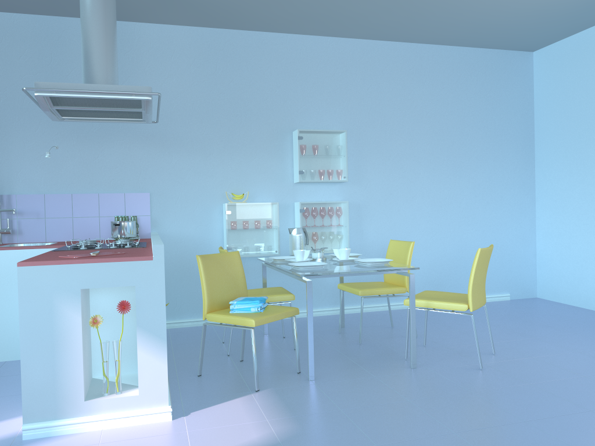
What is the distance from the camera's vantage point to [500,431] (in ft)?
7.03

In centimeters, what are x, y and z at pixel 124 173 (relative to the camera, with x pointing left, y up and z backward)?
(140, 40, -415)

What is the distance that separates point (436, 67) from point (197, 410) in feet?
12.7

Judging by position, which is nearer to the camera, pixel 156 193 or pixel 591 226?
pixel 156 193

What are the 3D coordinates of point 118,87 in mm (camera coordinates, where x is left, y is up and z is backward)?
(976, 735, -2804)

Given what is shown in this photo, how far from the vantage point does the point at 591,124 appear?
178 inches

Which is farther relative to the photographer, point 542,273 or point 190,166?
point 542,273

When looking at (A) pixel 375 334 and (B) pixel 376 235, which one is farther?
(B) pixel 376 235

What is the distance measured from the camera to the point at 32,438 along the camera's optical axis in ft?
7.15

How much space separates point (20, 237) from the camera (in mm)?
3932

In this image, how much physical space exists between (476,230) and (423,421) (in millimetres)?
3158

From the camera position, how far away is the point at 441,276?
4.97 meters

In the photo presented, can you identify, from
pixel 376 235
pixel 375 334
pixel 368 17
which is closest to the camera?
pixel 375 334

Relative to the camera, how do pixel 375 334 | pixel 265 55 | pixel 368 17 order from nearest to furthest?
1. pixel 375 334
2. pixel 368 17
3. pixel 265 55

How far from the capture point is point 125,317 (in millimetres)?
2617

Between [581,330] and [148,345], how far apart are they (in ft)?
10.4

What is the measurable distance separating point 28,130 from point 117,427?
265cm

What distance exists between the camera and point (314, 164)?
4426 mm

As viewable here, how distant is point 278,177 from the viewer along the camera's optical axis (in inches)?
177

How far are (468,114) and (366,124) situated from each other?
3.58 ft

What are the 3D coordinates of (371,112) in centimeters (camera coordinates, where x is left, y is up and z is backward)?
(-68, 102, -474)

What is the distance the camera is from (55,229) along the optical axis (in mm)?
3999

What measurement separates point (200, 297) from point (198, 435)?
2.21 m
